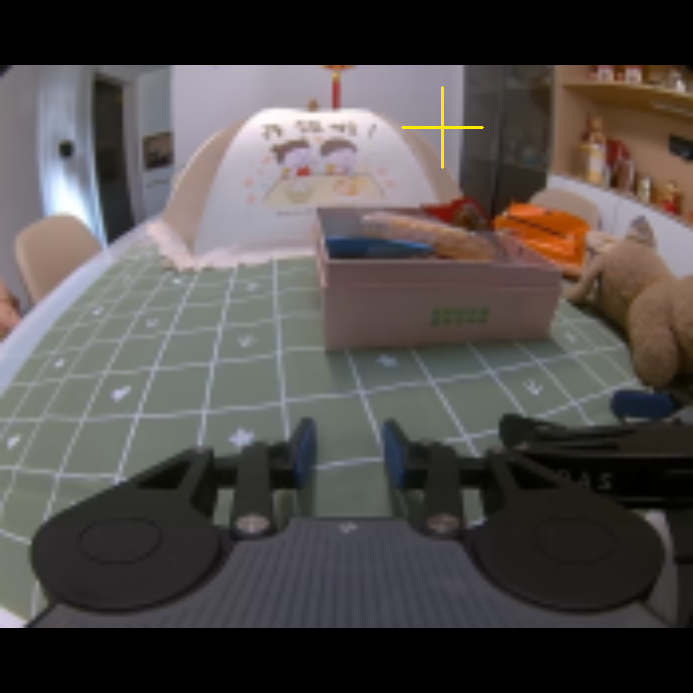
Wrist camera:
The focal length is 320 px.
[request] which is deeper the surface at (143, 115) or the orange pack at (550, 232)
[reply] The surface at (143, 115).
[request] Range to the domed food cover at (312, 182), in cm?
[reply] 41.4 cm.
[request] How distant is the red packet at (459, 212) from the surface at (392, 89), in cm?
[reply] 192.6 cm.
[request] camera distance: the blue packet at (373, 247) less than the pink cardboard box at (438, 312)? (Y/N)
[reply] N.
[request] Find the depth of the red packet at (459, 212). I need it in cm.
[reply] 29.7 cm.
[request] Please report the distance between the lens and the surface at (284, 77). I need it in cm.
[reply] 136.6 cm.
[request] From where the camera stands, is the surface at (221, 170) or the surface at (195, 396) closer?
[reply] The surface at (195, 396).
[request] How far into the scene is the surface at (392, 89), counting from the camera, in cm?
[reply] 150.9 cm.
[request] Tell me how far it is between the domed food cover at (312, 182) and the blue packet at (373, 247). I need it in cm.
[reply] 22.8 cm.
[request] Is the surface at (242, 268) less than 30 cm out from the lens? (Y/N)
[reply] N.
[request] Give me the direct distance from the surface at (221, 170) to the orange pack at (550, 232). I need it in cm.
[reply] 49.6 cm.
